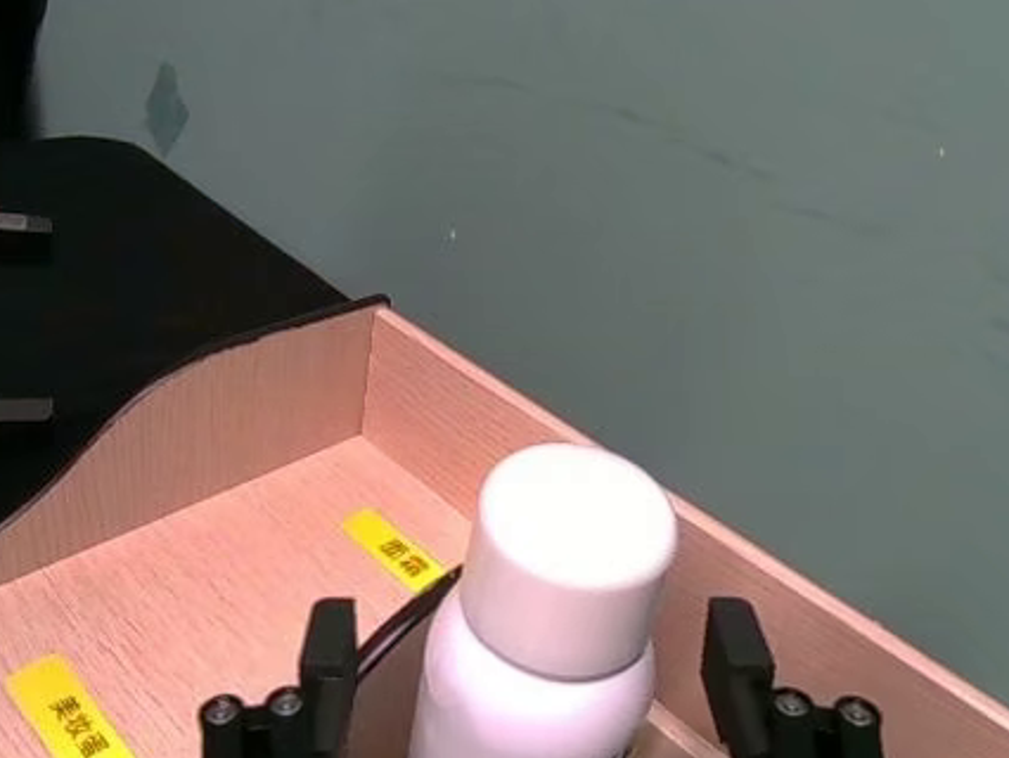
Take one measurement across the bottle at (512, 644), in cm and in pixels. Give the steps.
True size ≈ 4.1 cm
Endpoints: (429, 631), (651, 666)
Size in pixels = sqrt((651 - 429)^2 + (666 - 631)^2) = 225 px
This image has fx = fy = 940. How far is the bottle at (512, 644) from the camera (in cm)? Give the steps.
Depth = focal length * true size / size in pixels = 940 * 4.1 / 225 = 17.1 cm
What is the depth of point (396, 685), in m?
0.215
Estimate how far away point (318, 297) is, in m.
0.613
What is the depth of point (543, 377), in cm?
51.4
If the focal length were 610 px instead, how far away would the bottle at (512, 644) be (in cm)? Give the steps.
Depth = focal length * true size / size in pixels = 610 * 4.1 / 225 = 11.1 cm
